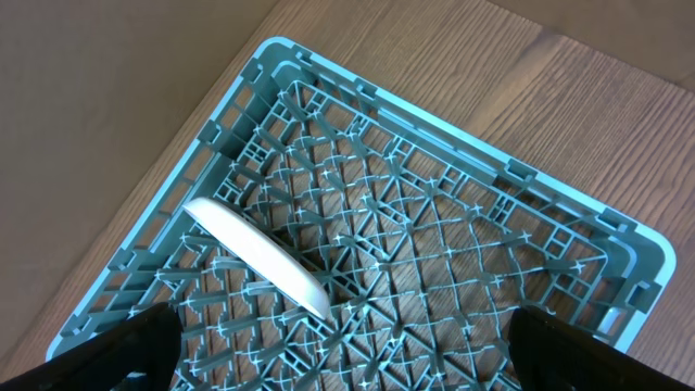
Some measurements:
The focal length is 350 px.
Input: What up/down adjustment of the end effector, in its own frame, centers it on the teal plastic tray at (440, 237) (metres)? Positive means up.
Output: -0.161
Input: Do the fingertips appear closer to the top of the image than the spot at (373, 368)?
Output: yes
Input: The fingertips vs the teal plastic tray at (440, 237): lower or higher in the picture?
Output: lower
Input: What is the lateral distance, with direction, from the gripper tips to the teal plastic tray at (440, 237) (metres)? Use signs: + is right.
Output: 0.117
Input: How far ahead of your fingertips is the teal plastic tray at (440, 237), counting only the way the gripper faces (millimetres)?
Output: 307
